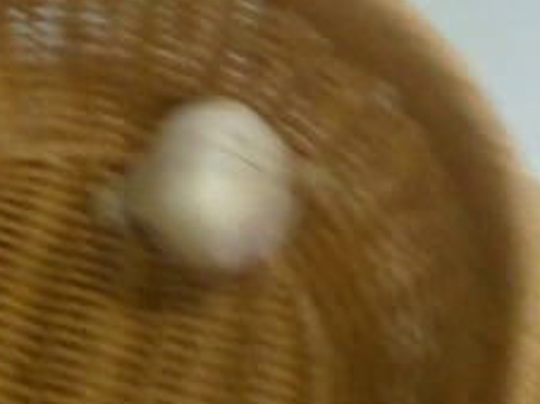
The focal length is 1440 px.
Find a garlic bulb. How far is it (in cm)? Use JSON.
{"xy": [211, 187], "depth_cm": 39.2}
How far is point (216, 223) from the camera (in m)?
0.39
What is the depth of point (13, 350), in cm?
41.9
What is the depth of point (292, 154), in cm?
40.9
